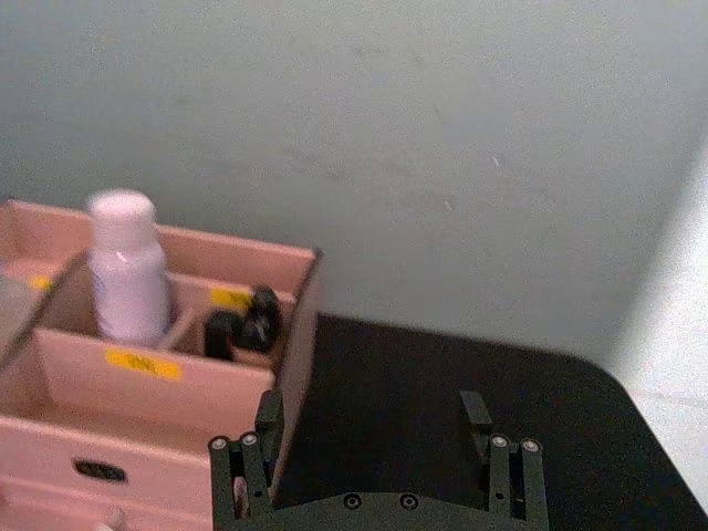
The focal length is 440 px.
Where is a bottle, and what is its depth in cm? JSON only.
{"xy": [126, 259], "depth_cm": 26.2}
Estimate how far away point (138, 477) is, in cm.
23.6
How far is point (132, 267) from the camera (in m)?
0.264
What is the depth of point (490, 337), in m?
0.526
